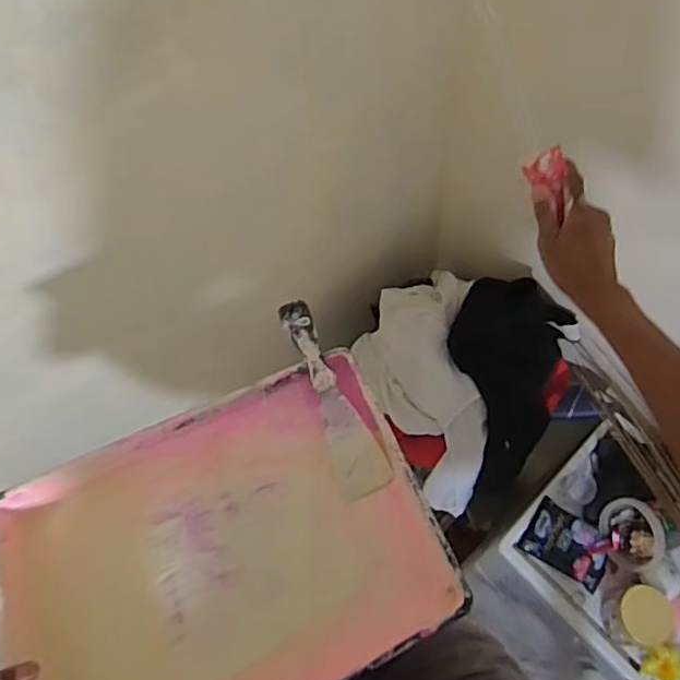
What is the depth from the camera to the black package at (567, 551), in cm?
117.5
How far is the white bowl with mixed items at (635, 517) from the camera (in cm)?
113.4
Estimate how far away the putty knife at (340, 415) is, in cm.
62.2
